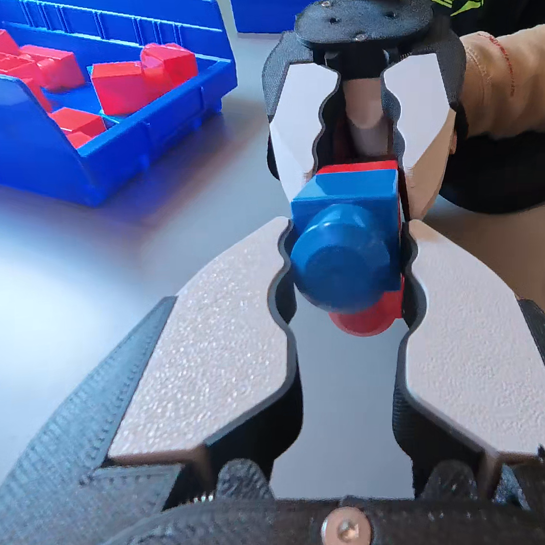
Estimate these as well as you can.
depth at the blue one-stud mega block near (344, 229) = 10 centimetres
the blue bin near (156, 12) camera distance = 42 centimetres
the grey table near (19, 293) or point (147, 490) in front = Point (147, 490)
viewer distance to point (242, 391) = 8 centimetres
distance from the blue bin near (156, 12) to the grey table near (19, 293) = 30 centimetres
